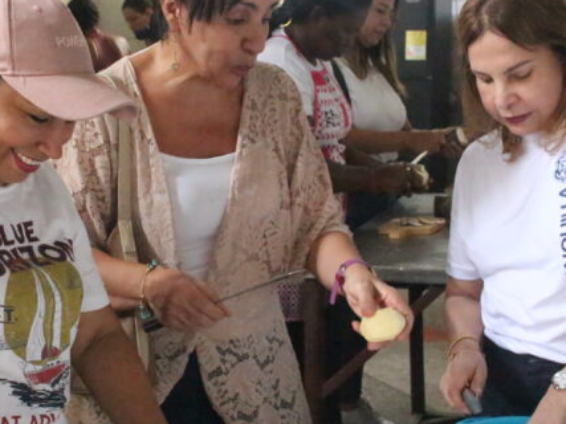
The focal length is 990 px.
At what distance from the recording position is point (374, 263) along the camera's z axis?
301 cm

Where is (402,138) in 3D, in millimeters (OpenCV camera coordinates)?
(449, -278, 3770)

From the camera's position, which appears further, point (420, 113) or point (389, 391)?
point (420, 113)

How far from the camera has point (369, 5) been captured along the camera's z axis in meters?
3.34

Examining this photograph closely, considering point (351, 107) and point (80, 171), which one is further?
point (351, 107)

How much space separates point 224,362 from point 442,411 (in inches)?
107

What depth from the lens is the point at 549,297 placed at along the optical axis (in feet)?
5.77

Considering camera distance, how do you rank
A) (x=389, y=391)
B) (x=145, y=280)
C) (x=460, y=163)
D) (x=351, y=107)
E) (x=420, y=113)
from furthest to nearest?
(x=420, y=113), (x=389, y=391), (x=351, y=107), (x=460, y=163), (x=145, y=280)

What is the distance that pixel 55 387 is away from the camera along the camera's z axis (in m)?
1.33

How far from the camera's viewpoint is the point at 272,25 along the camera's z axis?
327cm

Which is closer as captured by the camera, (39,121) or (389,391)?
(39,121)

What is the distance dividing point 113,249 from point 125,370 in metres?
0.32

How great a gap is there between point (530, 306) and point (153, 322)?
2.20 feet

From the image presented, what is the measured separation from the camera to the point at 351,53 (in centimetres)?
388

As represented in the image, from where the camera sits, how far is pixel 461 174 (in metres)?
1.97

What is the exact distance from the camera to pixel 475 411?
83.6 inches

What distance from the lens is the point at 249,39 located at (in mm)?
1786

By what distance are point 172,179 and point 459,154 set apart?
2.30 m

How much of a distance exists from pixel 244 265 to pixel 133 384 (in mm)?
382

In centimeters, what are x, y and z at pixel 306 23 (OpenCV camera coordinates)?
(8, -61, 318)

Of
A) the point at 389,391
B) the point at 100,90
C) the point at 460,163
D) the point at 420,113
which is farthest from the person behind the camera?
the point at 420,113

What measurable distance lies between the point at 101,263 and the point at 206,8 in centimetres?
49

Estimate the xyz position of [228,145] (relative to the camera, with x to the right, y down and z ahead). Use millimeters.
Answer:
(-102, -125, 1837)
